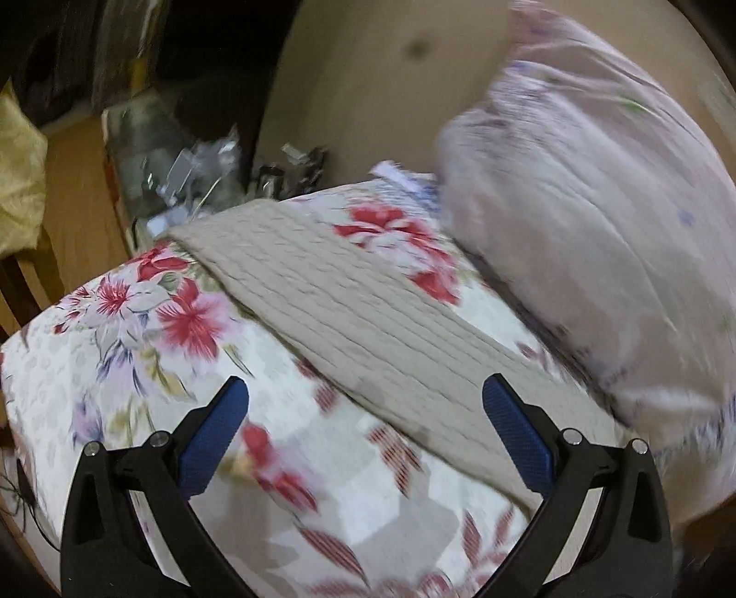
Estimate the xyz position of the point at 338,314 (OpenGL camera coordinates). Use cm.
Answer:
(-1.8, -0.8, -18.5)

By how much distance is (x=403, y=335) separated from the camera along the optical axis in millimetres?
195

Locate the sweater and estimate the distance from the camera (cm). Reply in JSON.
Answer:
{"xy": [350, 322], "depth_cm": 18.5}

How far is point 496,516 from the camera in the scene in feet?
0.466

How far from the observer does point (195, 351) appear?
0.450 ft

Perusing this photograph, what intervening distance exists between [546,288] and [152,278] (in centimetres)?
32.0

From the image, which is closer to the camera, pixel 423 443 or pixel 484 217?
pixel 423 443

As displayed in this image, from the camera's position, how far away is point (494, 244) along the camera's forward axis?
0.835 feet

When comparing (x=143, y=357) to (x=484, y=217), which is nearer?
(x=143, y=357)

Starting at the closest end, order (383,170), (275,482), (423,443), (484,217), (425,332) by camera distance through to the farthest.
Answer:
(275,482) < (423,443) < (425,332) < (484,217) < (383,170)

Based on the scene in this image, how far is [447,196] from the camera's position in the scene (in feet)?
0.939

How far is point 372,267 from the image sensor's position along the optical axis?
22.0 centimetres

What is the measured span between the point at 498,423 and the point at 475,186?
0.776 feet

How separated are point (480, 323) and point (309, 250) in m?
0.161

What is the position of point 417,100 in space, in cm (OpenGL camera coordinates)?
(9.7, 38.3, -43.3)

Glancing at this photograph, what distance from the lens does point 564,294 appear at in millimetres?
215

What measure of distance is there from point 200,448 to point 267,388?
0.077 metres

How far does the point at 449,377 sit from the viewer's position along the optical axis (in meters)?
0.190
